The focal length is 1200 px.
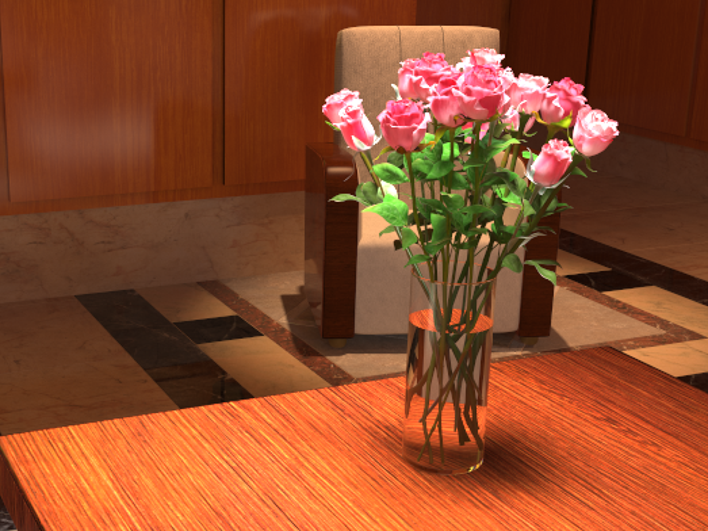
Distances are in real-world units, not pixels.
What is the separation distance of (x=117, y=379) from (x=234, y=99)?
1309mm

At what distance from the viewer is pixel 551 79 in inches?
280

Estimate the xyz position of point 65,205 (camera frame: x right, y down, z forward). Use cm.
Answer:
(-102, -22, 419)

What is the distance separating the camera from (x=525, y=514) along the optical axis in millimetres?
1630

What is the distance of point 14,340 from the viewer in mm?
3803

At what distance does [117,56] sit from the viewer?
4.12 m

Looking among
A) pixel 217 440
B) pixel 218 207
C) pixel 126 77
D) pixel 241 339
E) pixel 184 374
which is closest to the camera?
pixel 217 440

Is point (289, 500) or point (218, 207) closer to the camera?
point (289, 500)

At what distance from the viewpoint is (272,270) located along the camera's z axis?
4.66m

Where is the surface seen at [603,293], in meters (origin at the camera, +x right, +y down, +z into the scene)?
(0.91, 0.11, 4.55)

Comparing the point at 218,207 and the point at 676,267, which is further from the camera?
the point at 676,267

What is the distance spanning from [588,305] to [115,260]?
171 centimetres

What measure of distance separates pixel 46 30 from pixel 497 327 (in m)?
1.79

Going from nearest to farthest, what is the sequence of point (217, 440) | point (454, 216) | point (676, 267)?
1. point (454, 216)
2. point (217, 440)
3. point (676, 267)

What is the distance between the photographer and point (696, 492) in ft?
5.64

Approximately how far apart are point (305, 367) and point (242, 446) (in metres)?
1.87

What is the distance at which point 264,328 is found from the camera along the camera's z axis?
158 inches

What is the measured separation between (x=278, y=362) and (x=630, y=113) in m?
3.48

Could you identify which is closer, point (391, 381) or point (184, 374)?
point (391, 381)

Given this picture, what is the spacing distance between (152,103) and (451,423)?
109 inches

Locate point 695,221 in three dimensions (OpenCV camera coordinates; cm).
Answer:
(155, -20, 572)

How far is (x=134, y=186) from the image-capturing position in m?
4.27

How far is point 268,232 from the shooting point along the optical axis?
461 cm
